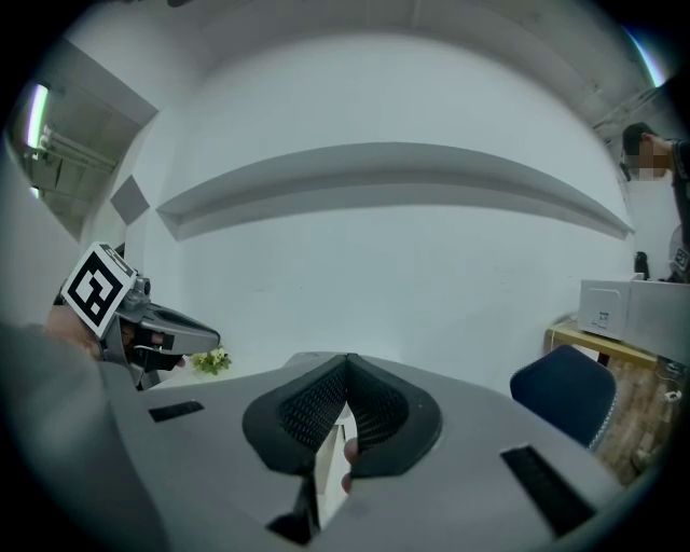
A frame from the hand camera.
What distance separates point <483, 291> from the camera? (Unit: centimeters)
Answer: 53.8 centimeters
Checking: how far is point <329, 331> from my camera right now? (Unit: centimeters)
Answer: 57.8 centimeters
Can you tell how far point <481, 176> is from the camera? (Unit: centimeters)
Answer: 53.1 centimeters
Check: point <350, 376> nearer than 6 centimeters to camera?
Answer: nope
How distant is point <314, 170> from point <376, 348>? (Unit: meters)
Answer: 0.703 meters
